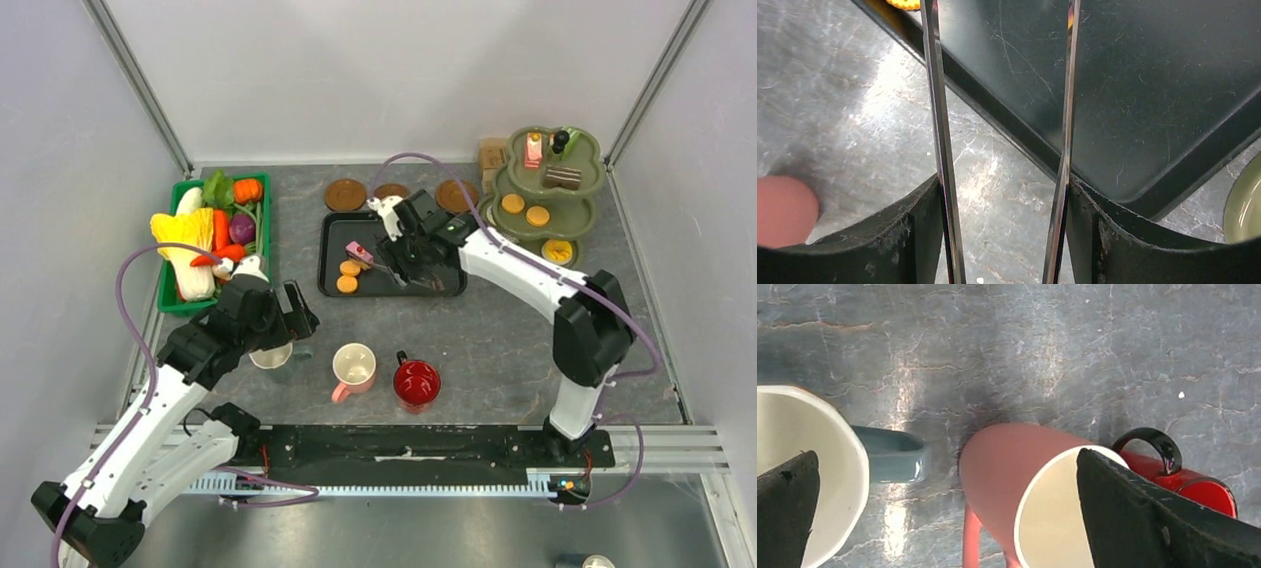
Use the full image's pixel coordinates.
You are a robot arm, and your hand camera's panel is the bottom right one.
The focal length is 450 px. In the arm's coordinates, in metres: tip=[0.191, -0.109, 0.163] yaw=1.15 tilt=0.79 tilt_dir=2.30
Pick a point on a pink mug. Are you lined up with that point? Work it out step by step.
Pink mug: pixel (1037, 507)
Where the gripper would land if lowered vertically: (857, 400)
Gap right in the picture ≈ 0.103 m
Gap up in the picture ≈ -0.068 m
Picture right, in the arm's axes = (cos(yaw), sin(yaw)) = (cos(1.15), sin(1.15)) = (0.408, 0.913)
Picture up, in the arm's axes = (-sin(yaw), cos(yaw)) = (-0.913, 0.408)
Move = gap right · picture right + gap up · picture up = 0.103 · (0.408, 0.913) + (-0.068) · (-0.913, 0.408) = (0.104, 0.066) m
Goal = tip + move = (0.191, -0.109) + (0.104, 0.066) = (0.295, -0.043) m
Length of the move = √(0.104² + 0.066²) = 0.123 m
Lined up (within 0.02 m)? 0.123 ≥ 0.02, so no
